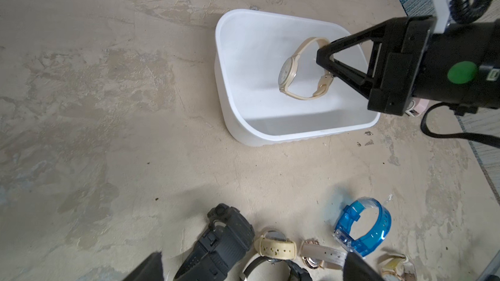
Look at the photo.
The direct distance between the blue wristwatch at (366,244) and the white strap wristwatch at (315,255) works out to 7 centimetres.
